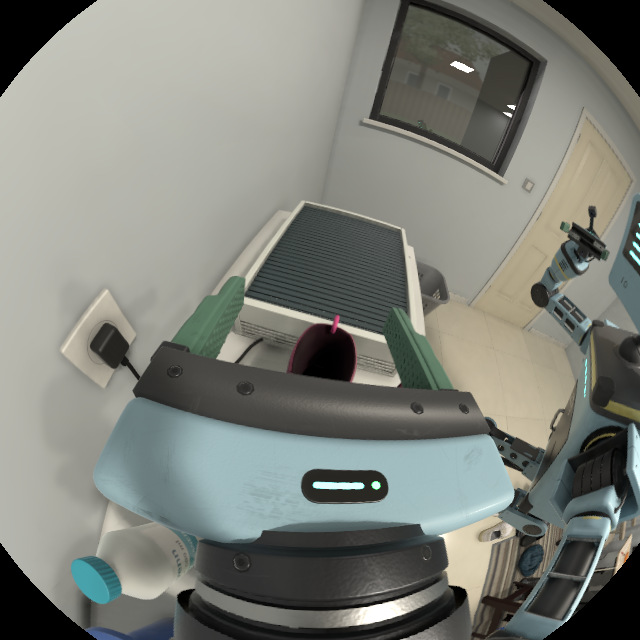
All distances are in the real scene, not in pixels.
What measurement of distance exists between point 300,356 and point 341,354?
5.1 cm

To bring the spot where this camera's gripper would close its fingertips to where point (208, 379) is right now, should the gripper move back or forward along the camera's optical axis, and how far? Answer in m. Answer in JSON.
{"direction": "back", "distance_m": 0.096}

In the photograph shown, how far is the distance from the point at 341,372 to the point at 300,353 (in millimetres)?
60

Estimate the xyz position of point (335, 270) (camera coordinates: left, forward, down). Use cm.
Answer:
(-2.7, 40.4, -8.7)

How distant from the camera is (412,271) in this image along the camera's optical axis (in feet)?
1.963

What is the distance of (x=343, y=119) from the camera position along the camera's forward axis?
1.036m

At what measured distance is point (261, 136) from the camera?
384 mm

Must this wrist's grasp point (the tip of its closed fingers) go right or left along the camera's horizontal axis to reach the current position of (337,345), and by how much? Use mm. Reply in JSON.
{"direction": "right", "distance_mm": 23}

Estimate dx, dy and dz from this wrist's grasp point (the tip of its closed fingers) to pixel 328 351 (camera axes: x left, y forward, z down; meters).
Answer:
(-0.013, 0.159, 0.052)

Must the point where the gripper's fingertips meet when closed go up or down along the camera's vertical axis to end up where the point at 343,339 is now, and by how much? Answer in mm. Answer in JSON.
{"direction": "down", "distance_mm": 32}

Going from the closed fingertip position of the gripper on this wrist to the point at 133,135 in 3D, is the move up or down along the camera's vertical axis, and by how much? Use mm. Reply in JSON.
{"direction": "up", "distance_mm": 173}

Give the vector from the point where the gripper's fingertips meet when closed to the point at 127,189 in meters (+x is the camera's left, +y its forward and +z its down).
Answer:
(0.197, 0.005, -0.125)

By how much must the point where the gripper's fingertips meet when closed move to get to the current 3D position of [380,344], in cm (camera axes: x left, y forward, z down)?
(-8.6, 16.7, 4.4)

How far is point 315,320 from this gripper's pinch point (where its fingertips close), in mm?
166

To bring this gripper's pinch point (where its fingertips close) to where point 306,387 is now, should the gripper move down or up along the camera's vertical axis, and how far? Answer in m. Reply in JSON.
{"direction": "down", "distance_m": 0.028}

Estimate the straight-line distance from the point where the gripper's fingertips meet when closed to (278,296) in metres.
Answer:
0.203

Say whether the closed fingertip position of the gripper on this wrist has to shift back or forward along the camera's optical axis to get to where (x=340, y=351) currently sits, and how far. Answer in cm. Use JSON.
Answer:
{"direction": "forward", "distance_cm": 13.8}

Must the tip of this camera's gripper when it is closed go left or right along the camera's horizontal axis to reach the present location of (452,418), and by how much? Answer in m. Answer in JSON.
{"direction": "right", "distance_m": 0.044}

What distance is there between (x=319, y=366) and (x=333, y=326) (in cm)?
11.4

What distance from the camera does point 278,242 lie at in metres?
0.432
